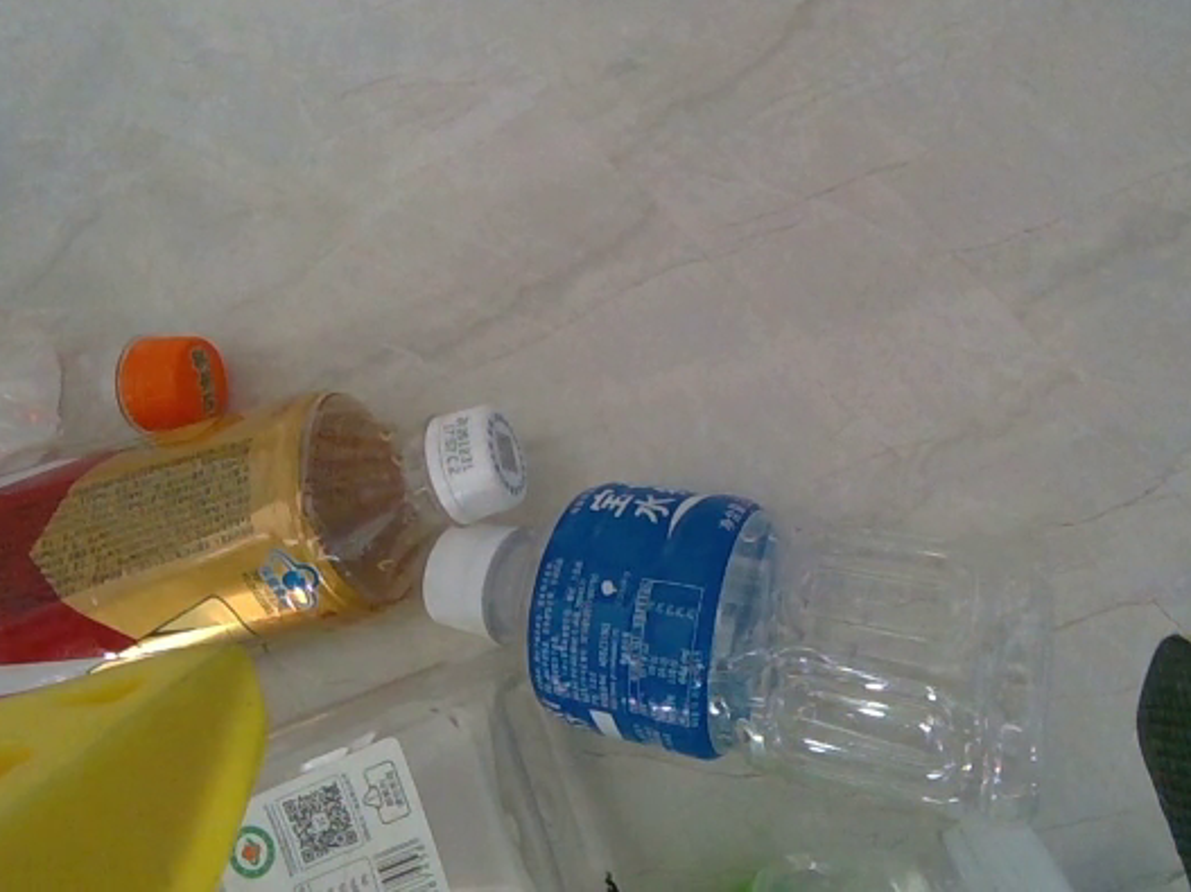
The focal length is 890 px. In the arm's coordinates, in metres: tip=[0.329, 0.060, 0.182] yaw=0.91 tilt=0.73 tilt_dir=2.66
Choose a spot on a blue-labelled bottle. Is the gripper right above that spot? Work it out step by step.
Blue-labelled bottle: at (690, 626)
Spot straight below the gripper: (780, 632)
Gap right in the picture ≈ -0.020 m
Gap up in the picture ≈ 0.002 m
Picture right, in the arm's axes = (cos(yaw), sin(yaw)) = (cos(0.91), sin(0.91)) = (0.614, 0.790)
Picture up, in the arm's axes = (-sin(yaw), cos(yaw)) = (-0.790, 0.614)
Move = gap right · picture right + gap up · picture up = -0.020 · (0.614, 0.790) + 0.002 · (-0.790, 0.614) = (-0.014, -0.015) m
Goal = tip + move = (0.329, 0.060) + (-0.014, -0.015) = (0.315, 0.045) m
Length of the move = √((-0.014)² + (-0.015)²) = 0.021 m
Lined up (within 0.02 m)? 0.021 ≥ 0.02, so no
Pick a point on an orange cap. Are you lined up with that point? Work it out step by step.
Orange cap: at (168, 373)
Spot straight below the gripper: (780, 632)
Gap right in the picture ≈ -0.191 m
Gap up in the picture ≈ 0.076 m
Picture right, in the arm's axes = (cos(yaw), sin(yaw)) = (cos(0.91), sin(0.91)) = (0.614, 0.790)
Picture up, in the arm's axes = (-sin(yaw), cos(yaw)) = (-0.790, 0.614)
Move = gap right · picture right + gap up · picture up = -0.191 · (0.614, 0.790) + 0.076 · (-0.790, 0.614) = (-0.177, -0.104) m
Goal = tip + move = (0.329, 0.060) + (-0.177, -0.104) = (0.152, -0.044) m
Length of the move = √((-0.177)² + (-0.104)²) = 0.205 m
Lined up (within 0.02 m)? 0.205 ≥ 0.02, so no
